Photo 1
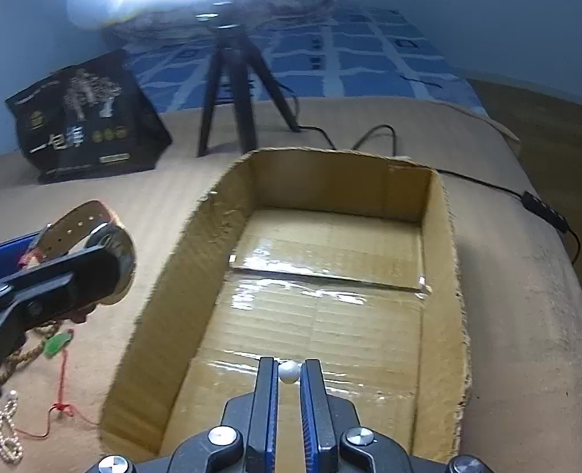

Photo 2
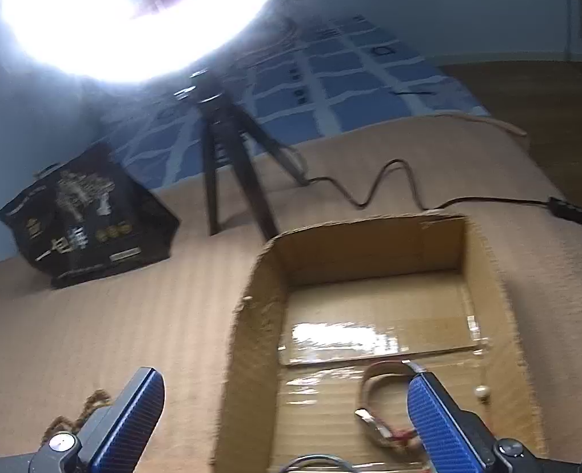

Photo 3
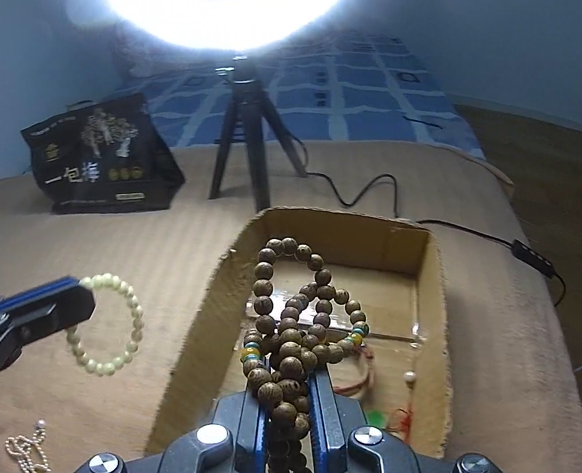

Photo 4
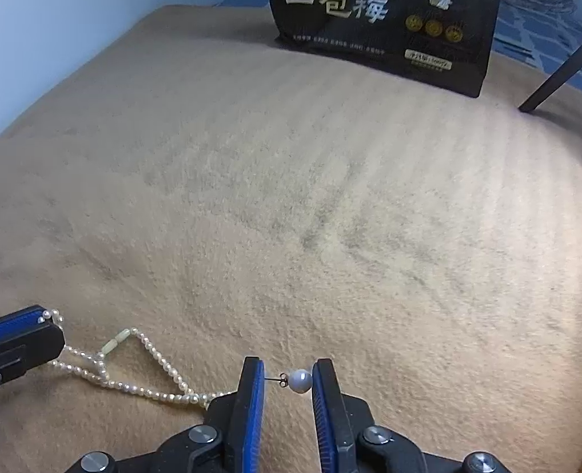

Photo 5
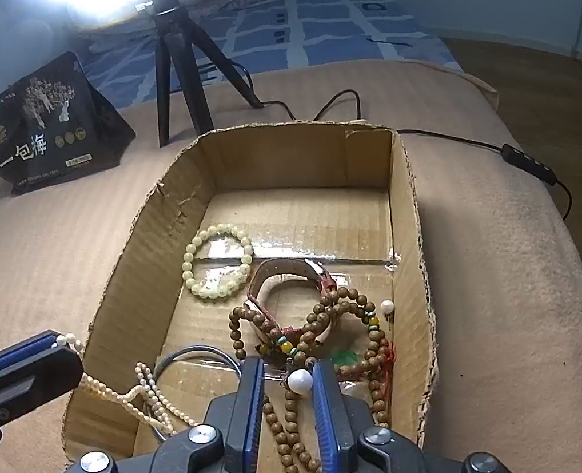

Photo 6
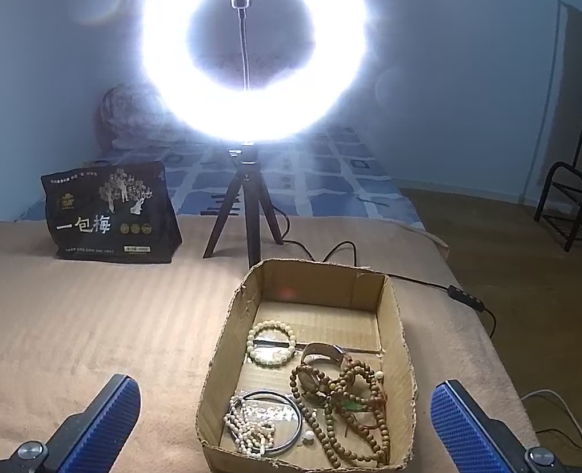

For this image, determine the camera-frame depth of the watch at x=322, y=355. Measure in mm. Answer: 380 millimetres
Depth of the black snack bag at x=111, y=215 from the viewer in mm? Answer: 522 millimetres
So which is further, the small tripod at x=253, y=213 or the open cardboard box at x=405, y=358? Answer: the small tripod
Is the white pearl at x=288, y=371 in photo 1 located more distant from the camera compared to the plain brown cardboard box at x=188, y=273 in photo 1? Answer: no
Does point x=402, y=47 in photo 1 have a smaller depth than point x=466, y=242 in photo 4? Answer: no
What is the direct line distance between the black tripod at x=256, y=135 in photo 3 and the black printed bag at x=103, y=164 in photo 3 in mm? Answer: 235 millimetres
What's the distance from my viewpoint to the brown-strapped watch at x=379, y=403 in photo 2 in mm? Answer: 222 millimetres
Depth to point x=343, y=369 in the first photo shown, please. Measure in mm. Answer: 217 millimetres
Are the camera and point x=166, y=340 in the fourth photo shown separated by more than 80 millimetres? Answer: yes
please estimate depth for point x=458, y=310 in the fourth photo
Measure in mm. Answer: 164 millimetres
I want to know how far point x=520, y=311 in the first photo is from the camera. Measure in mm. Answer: 238 millimetres
